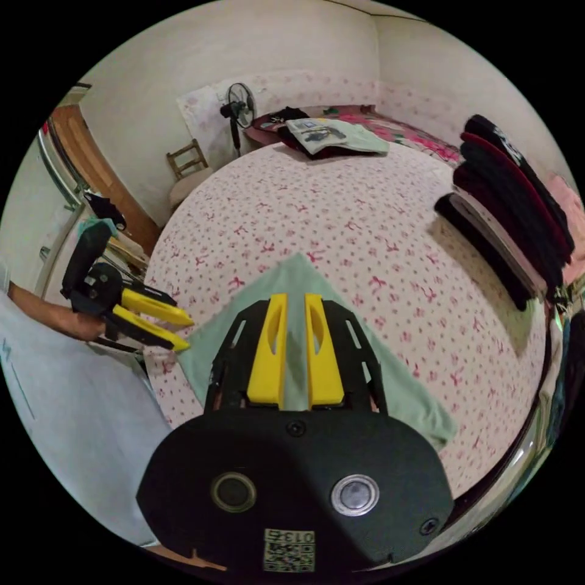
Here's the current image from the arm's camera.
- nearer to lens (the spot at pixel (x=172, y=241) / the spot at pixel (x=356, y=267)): the spot at pixel (x=356, y=267)
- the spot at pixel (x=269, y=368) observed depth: 6.9 centimetres
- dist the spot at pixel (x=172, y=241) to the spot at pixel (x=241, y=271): 25.4 centimetres
